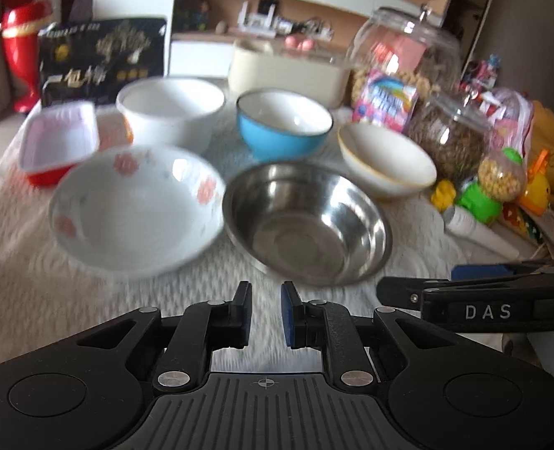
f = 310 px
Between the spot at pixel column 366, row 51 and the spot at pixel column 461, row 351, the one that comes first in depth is the spot at pixel column 461, row 351.
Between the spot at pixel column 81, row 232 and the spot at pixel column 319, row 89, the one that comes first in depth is the spot at pixel column 81, row 232.
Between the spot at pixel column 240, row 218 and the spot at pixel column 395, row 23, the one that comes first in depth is the spot at pixel column 240, row 218.
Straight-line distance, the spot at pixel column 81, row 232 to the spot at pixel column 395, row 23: 67 cm.
